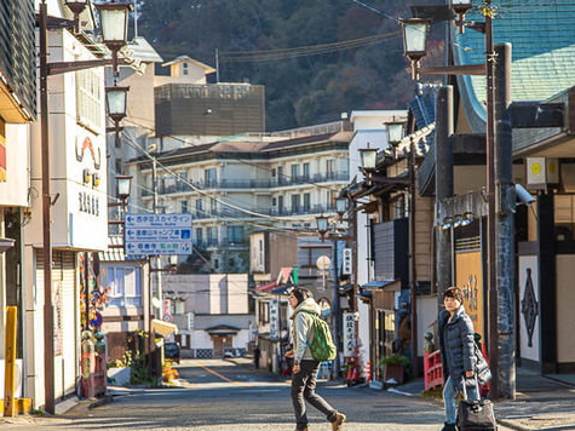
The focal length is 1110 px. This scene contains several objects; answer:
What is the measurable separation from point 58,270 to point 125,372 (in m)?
18.8

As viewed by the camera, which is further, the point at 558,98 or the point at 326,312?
the point at 326,312

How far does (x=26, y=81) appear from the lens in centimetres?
1666

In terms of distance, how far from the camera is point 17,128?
1895cm

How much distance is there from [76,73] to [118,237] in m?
31.0

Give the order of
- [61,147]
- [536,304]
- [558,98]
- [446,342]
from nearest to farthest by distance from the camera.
[446,342], [558,98], [61,147], [536,304]

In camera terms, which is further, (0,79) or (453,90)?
(453,90)

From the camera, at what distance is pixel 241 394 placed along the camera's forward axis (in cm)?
2793

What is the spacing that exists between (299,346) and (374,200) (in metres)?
29.7

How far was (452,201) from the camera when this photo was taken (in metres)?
22.1

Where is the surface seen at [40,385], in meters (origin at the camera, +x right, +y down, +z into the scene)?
(-4.87, 3.35, 21.95)

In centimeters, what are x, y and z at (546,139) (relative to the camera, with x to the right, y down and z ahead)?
(434, -127, 1855)

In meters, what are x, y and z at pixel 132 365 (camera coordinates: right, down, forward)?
(-6.30, 6.08, 45.24)

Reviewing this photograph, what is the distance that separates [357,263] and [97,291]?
16.6 m

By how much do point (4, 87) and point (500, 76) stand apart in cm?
827

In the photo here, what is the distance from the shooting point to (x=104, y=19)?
56.0 ft

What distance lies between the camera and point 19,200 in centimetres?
1919

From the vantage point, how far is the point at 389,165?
3841 cm

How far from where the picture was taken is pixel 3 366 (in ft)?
61.0

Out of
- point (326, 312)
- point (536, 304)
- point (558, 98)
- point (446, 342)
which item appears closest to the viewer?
point (446, 342)

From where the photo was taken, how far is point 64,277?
25.1m

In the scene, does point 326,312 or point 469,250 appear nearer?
point 469,250

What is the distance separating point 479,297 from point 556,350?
7.21 feet
